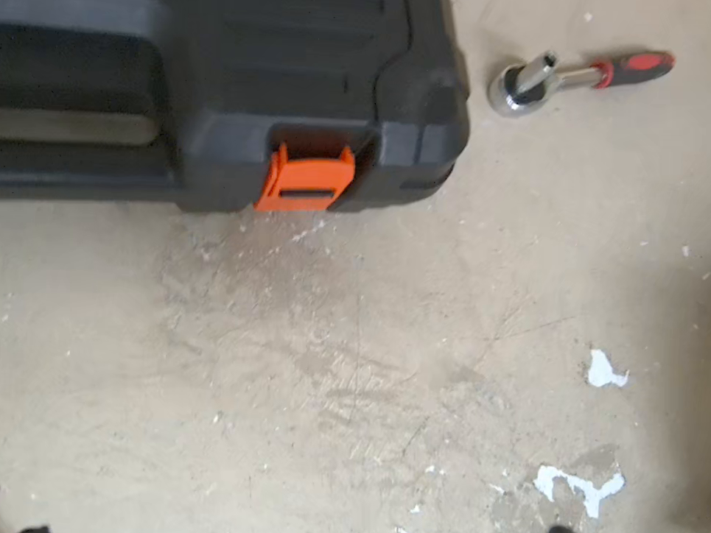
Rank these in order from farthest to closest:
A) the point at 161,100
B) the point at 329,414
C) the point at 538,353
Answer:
the point at 538,353 > the point at 329,414 > the point at 161,100

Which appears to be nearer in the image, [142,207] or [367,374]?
[142,207]

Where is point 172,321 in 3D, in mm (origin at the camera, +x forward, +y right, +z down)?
(223, -87, 24)

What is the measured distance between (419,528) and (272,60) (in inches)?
8.50

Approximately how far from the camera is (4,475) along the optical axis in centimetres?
18.6

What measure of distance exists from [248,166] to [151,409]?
11.3 cm

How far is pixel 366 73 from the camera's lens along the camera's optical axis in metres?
0.195

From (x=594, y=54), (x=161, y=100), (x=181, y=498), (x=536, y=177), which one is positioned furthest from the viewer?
(x=594, y=54)

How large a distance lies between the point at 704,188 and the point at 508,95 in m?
0.175

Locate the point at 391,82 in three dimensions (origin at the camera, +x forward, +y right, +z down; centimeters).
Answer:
(19.9, 1.3, -6.7)

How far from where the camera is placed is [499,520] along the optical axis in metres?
0.270

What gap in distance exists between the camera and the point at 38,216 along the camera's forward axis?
20.9cm

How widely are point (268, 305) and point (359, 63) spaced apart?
0.112 metres

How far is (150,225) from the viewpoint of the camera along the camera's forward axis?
22.7 cm

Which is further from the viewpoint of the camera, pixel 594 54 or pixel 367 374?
pixel 594 54

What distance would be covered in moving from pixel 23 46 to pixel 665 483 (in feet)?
1.284

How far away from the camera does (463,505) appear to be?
0.263m

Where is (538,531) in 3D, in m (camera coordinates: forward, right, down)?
(0.277, 0.097, 0.135)

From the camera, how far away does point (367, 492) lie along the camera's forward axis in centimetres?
24.4

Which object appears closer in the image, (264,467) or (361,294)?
(264,467)

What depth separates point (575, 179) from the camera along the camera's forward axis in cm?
33.7

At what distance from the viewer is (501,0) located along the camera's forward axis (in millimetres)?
343

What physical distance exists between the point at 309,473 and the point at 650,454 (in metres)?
0.215
